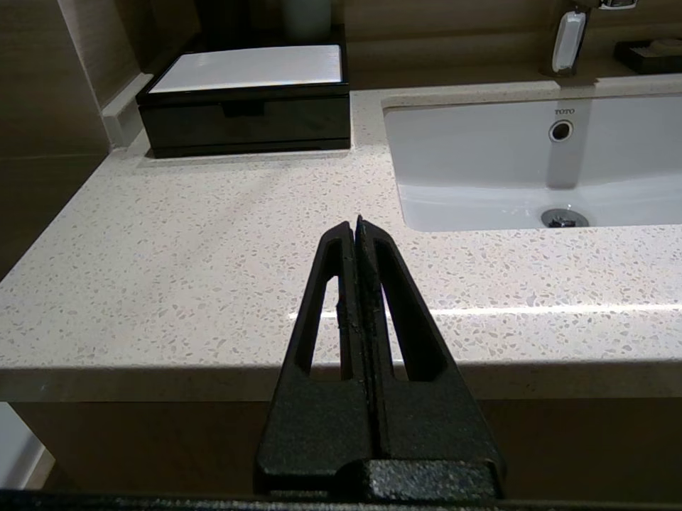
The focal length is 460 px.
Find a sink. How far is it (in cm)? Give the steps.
Pixel: (643, 142)
Edges: (577, 99), (580, 213)
Span in pixels = √((580 − 577)² + (213 − 99)²) = 114 px
Physical span ≈ 15.2 cm
Distance = focal length × physical span ÷ span in pixels = 460 × 15.2 ÷ 114 = 61.3 cm
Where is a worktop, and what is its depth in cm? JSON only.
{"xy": [202, 270], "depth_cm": 35.1}
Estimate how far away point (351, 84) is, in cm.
64.3
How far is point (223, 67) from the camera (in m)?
0.513
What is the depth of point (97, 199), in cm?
44.5
